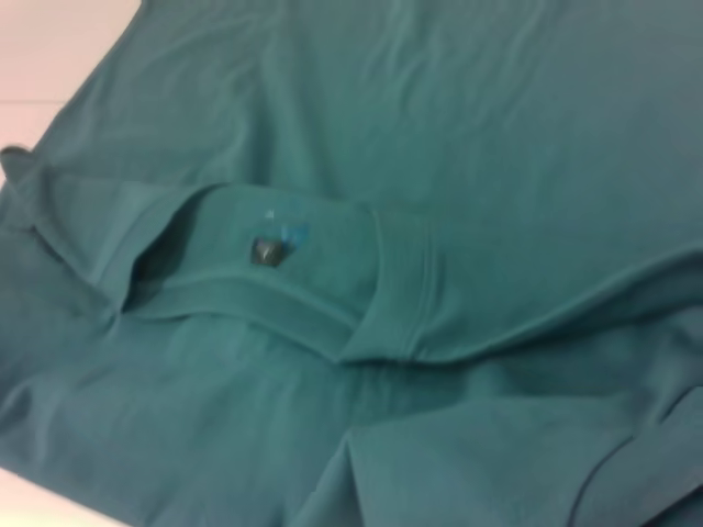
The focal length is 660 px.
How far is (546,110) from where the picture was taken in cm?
36.2

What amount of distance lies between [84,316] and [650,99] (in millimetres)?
331

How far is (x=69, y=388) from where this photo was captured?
35.4 cm

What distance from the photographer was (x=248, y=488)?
290 millimetres

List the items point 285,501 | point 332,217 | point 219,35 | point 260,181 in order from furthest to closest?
point 219,35 → point 260,181 → point 332,217 → point 285,501

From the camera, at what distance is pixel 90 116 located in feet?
1.72

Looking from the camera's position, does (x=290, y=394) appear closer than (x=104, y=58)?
Yes

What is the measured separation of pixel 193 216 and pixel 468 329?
0.18 meters

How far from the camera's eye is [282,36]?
493 millimetres

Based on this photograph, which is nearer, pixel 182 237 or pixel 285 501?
pixel 285 501

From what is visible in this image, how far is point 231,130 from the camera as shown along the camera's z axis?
0.45 m

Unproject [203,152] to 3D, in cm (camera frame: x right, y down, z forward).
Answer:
(-10.3, -7.6, 44.6)

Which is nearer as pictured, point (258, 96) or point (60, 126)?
point (258, 96)

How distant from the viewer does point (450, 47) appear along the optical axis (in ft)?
1.38

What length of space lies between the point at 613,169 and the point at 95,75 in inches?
16.99

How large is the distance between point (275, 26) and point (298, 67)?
61mm

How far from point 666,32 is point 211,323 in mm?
291

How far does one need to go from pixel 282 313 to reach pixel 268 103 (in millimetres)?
181

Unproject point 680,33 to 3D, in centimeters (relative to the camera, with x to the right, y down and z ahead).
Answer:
(17.3, -12.5, 36.0)

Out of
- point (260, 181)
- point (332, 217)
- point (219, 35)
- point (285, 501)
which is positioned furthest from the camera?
point (219, 35)

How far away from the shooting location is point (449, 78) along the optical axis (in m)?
0.40

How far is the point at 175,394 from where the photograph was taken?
32.9 cm

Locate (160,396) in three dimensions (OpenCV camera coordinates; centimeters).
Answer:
(-9.8, 6.5, 33.1)
